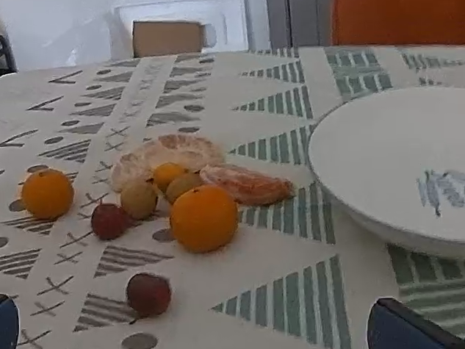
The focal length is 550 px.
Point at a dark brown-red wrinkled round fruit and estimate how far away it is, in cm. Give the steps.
Pixel: (147, 292)
Edge pixels: (126, 295), (171, 295)
Apparent span = 171 − 126 = 45 px
Physical span ≈ 2.5 cm
Depth = focal length × physical span / apparent span = 550 × 2.5 / 45 = 30.6 cm
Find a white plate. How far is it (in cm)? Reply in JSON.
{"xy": [449, 173], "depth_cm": 36.3}
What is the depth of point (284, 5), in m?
1.763
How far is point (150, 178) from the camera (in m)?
0.419
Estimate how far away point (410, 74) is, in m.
0.523
